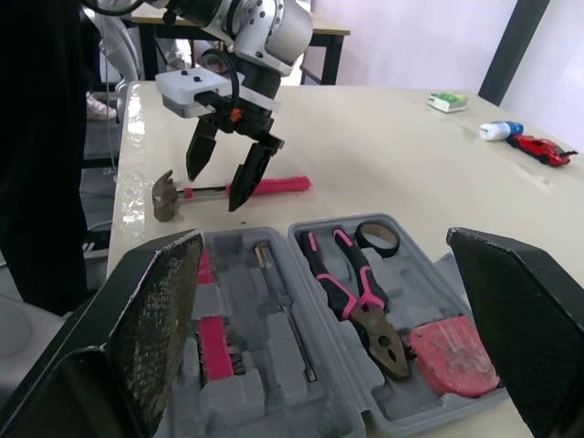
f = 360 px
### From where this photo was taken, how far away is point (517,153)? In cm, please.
Estimated at 60.9 cm.

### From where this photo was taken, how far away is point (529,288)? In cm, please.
Estimated at 6.7 cm.

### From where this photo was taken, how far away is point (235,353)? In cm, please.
Estimated at 24.2 cm.

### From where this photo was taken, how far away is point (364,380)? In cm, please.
Estimated at 23.2 cm.

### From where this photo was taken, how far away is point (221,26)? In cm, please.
Estimated at 32.5 cm.

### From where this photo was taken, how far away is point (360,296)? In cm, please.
Estimated at 29.0 cm.

